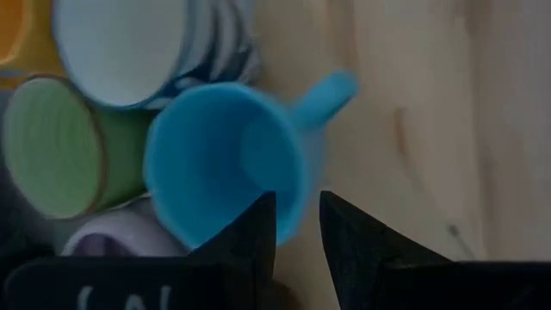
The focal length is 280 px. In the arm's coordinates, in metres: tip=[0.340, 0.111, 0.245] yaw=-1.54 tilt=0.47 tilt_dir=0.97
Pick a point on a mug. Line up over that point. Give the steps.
Mug: at (73, 143)
Spot straight below the gripper: (346, 172)
Gap right in the image ~ -0.127 m
Gap up in the image ~ 0.024 m
Image right, in the arm's axes = (cos(yaw), sin(yaw)) = (cos(-1.54), sin(-1.54)) = (0.031, -1.000)
Image up, in the arm's axes = (-sin(yaw), cos(yaw)) = (1.000, 0.031)
Move = gap right * image right + gap up * image up = -0.127 * (0.031, -1.000) + 0.024 * (1.000, 0.031) = (0.020, 0.128) m
Target = tip + move = (0.340, 0.111) + (0.020, 0.128) = (0.360, 0.239) m
Distance to move = sqrt(0.020**2 + 0.128**2) = 0.130 m
Already lined up (within 0.02 m)? 0.130 >= 0.02, so no
